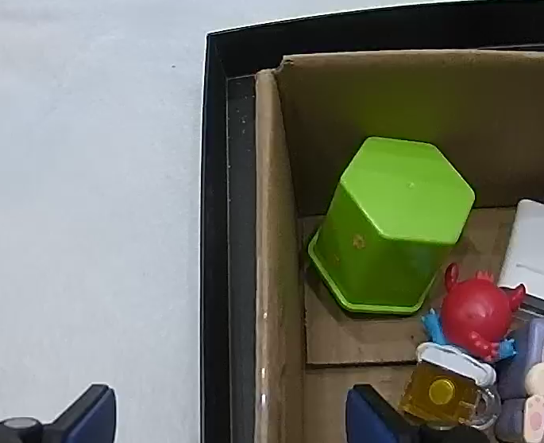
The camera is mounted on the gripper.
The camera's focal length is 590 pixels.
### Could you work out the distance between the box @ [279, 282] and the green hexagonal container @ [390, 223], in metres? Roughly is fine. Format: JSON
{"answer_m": 0.05}

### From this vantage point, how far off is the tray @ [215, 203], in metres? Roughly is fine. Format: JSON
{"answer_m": 0.28}

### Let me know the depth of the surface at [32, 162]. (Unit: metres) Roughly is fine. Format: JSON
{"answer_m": 0.34}

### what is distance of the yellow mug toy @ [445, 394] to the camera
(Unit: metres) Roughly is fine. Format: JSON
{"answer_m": 0.21}

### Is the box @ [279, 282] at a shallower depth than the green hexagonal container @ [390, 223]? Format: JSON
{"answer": true}

